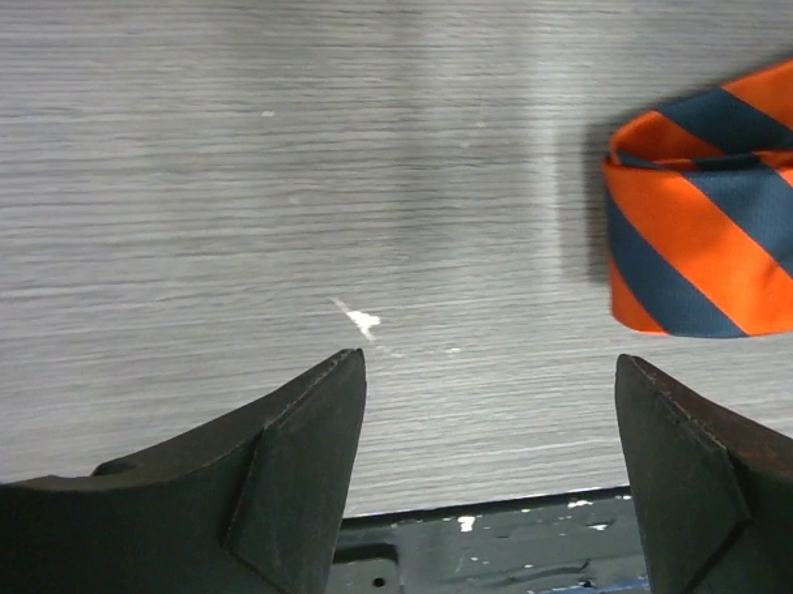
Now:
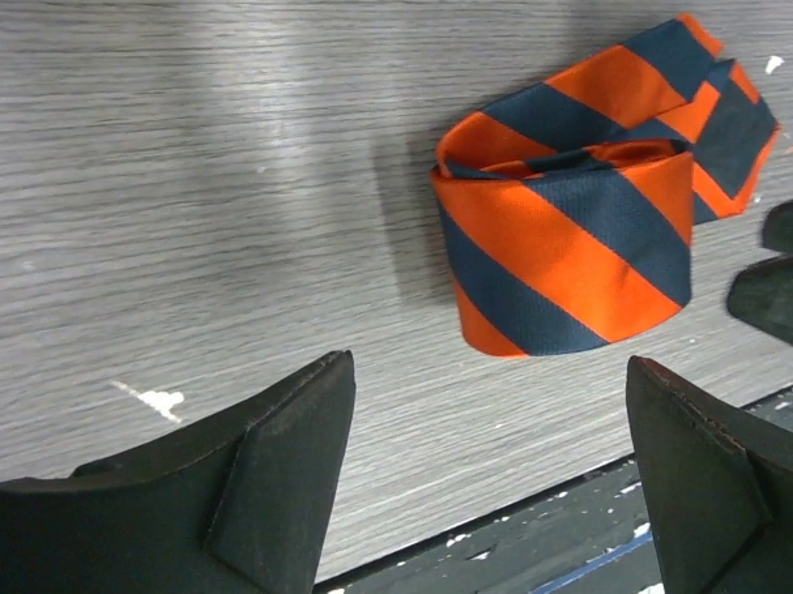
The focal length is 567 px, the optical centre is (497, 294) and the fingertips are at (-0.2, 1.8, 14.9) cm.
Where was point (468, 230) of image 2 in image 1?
[627, 212]
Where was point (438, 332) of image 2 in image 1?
[590, 306]
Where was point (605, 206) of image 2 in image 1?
[759, 204]
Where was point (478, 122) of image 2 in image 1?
[653, 120]
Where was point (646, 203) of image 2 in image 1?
out of view
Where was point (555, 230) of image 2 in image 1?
[707, 221]
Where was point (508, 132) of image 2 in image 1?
[680, 131]
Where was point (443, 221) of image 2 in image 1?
[608, 204]
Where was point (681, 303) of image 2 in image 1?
out of view
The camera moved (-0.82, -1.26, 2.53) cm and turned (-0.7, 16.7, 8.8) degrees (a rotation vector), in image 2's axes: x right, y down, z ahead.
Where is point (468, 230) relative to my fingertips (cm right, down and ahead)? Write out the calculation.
In image 1: (627, 212)
Lens distortion: small
Without the rotation = (627, 212) rotated by (0.7, -16.7, -8.8) degrees = (446, 201)
Shift in y = 201 - 230 = -29 px
Pixels from centre = 201 - 294 = -93 px
Depth = (focal length * move down - pixels from centre * move ahead) / shift = (567 * (-1.26) - (-93) * 2.53) / (-29) = (-714.42 - (-235.29)) / (-29) = -479.13 / (-29) = 16.5 cm
Right of the camera = (x - centre x) * depth / focal length = (468 - 497) * 16.5 / 567 = -0.8 cm
Down from the camera = (y - centre y) * depth / focal length = (230 - 294) * 16.5 / 567 = -1.9 cm
Offset = (right, down, depth) - fingertips = (-0.8, -1.9, 16.5) - (-0.2, 1.8, 14.9) = (-0.6, -3.7, 1.6) cm
Is that point where the fingertips would close? no
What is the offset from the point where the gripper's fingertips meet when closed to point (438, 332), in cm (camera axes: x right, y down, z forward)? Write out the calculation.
In image 1: (590, 306)
Lens distortion: small
Without the rotation = (590, 306) rotated by (0.7, -16.7, -8.8) degrees = (424, 297)
Shift in y = 297 - 332 = -35 px
Pixels from centre = 297 - 294 = 3 px
Depth = (focal length * move down - pixels from centre * move ahead) / shift = (567 * (-1.26) - 3 * 2.53) / (-35) = (-714.42 - 7.59) / (-35) = -722.01 / (-35) = 20.6 cm
Right of the camera = (x - centre x) * depth / focal length = (438 - 497) * 20.6 / 567 = -2.1 cm
Down from the camera = (y - centre y) * depth / focal length = (332 - 294) * 20.6 / 567 = 1.4 cm
Offset = (right, down, depth) - fingertips = (-2.1, 1.4, 20.6) - (-0.2, 1.8, 14.9) = (-1.9, -0.4, 5.7) cm
Is that point where the fingertips would close? no
